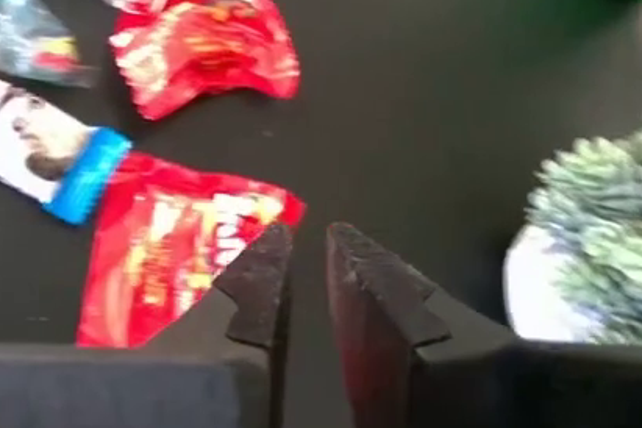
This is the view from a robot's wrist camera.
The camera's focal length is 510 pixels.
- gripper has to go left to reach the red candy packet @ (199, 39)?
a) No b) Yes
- b
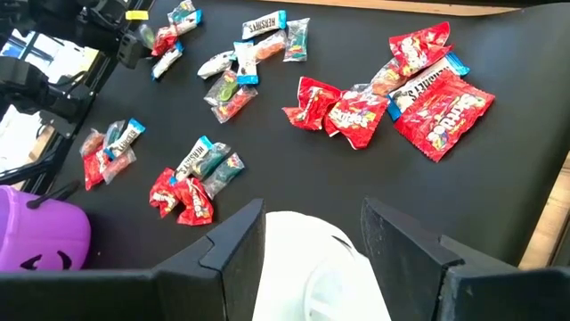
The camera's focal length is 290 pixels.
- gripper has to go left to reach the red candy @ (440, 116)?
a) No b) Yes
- a
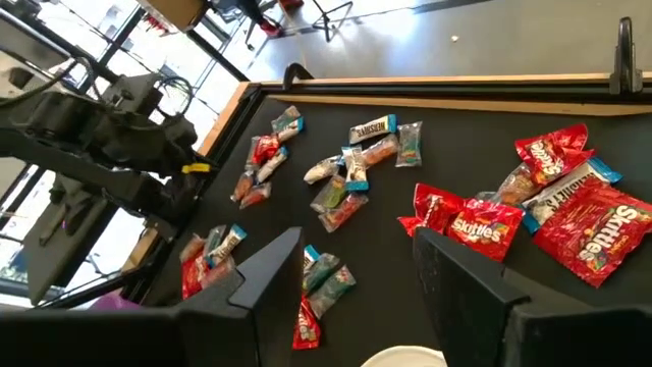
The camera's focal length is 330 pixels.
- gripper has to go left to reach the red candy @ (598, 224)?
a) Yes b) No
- b
